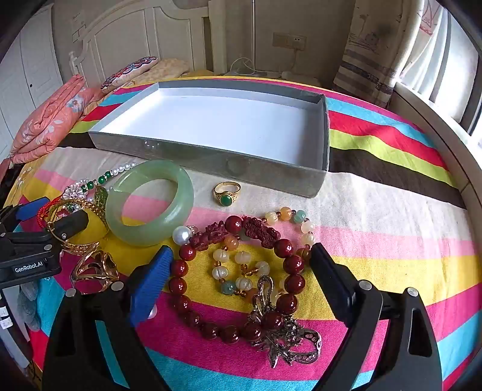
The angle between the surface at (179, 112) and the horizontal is 1 degree.
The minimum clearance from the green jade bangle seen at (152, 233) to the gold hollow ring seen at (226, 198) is 0.016m.
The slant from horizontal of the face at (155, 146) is 88 degrees.
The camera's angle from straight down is 38 degrees.
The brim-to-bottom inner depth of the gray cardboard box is 0.030m.
